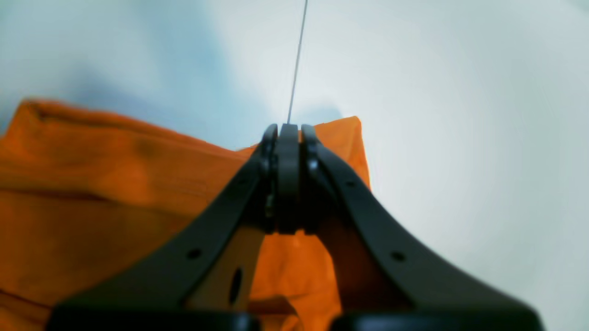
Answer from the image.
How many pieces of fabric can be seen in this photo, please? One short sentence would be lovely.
There is one piece of fabric in view.
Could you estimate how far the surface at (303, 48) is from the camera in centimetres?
~19.7 centimetres.
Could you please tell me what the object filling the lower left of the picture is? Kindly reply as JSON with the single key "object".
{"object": "orange cloth"}
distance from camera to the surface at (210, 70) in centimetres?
~19.2 centimetres.
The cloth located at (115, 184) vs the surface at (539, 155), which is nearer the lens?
The cloth located at (115, 184).
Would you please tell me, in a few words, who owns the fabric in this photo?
Sorry, the photo can't show that.
